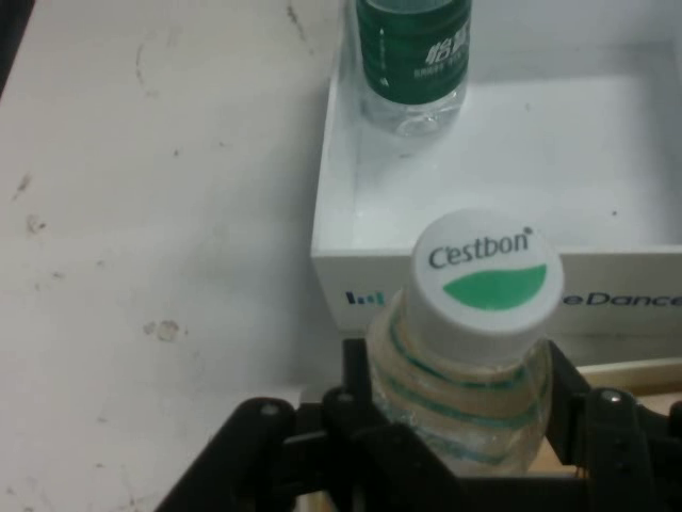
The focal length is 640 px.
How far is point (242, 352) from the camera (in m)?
0.348
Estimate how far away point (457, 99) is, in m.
0.381
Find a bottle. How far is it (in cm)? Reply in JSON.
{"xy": [412, 40], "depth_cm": 32.3}
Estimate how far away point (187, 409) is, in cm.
33.7
